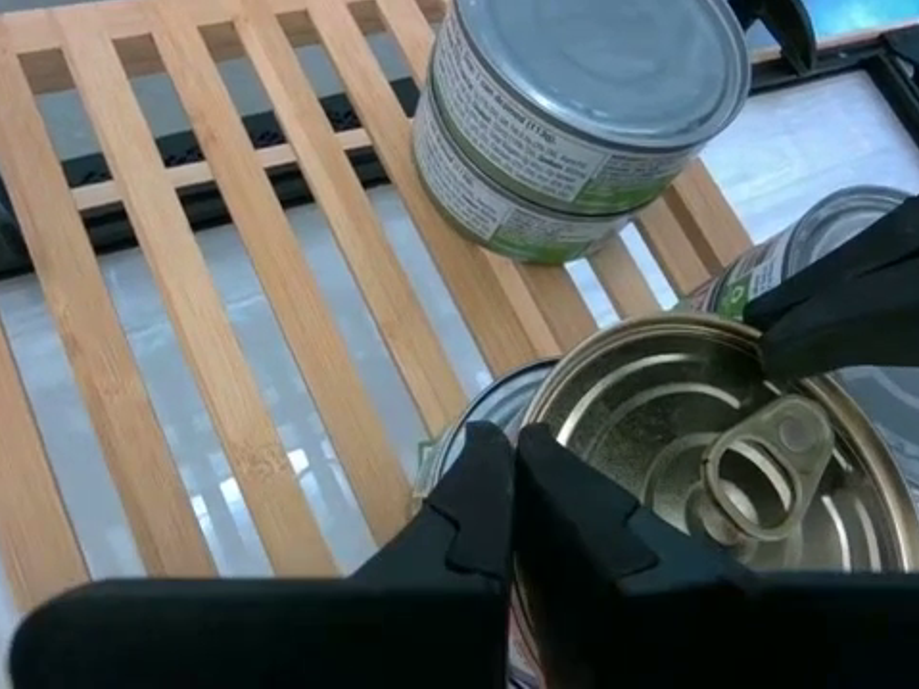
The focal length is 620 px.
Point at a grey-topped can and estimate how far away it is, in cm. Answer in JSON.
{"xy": [589, 87], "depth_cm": 15.8}
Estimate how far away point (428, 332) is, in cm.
19.7
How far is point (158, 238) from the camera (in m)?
0.186
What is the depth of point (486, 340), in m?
0.203
